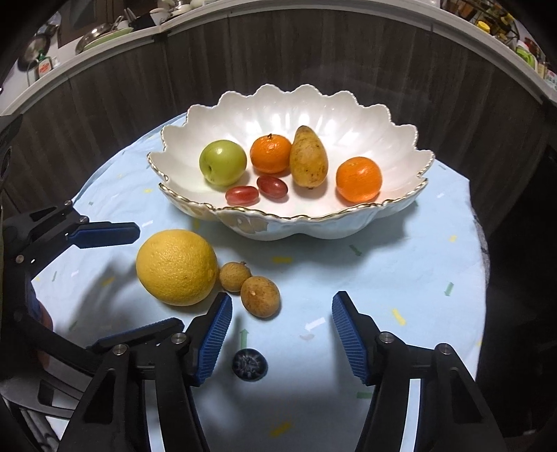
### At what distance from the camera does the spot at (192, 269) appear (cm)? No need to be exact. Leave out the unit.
12

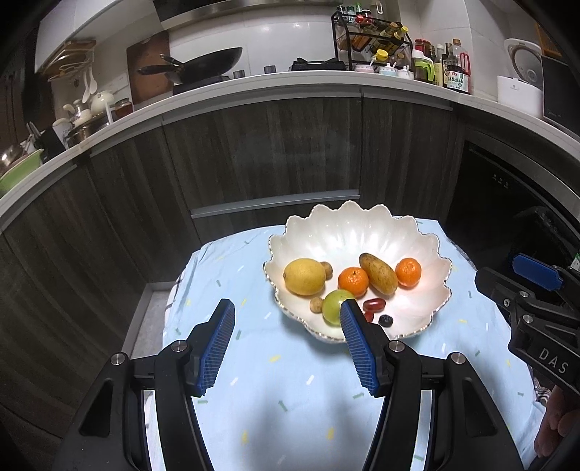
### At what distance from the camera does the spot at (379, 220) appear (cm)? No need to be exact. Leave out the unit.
39

